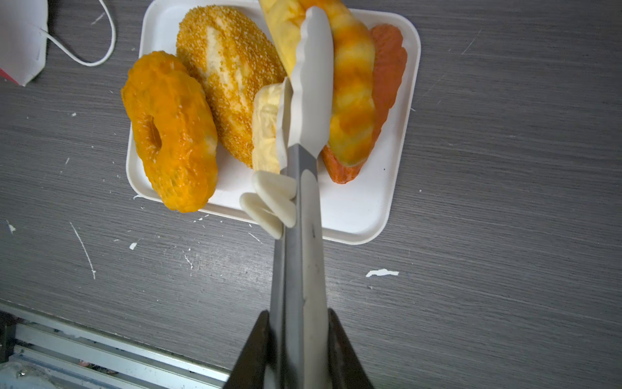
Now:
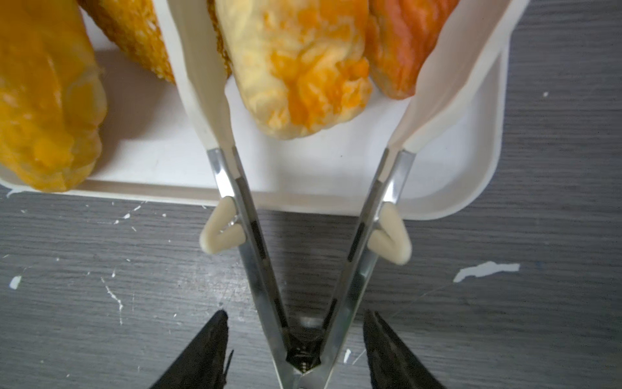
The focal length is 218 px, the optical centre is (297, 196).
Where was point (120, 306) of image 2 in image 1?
[191, 267]
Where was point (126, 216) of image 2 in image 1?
[200, 219]
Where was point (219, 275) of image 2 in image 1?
[247, 257]
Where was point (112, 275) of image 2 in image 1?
[188, 249]
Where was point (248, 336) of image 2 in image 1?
[259, 291]
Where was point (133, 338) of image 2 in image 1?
[197, 284]
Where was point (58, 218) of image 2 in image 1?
[161, 214]
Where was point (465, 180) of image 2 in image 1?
[375, 227]
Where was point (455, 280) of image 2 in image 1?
[366, 276]
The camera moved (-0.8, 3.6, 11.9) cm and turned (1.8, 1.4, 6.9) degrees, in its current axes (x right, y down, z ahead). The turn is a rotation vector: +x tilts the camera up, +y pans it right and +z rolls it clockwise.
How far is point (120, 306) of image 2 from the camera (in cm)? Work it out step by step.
Same point in image 1: (191, 267)
Lens distortion: small, but non-square pixels can throw off triangulation
Estimated depth ~ 14.6 cm
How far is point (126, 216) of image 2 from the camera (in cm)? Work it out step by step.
Same point in image 1: (200, 219)
Lens distortion: small
Without the rotation = (200, 219) rotated by (-1.8, -1.4, -6.9) degrees = (197, 238)
Disparity in x = 197 - 126 = 71 px
Pixels from centre = 197 - 297 = -100 px
Depth = (focal length * move right - pixels from centre * move ahead) / disparity = (218 * (-0.8) - (-100) * 11.9) / 71 = (-174.4 - (-1190)) / 71 = 1015.6 / 71 = 14.3 cm
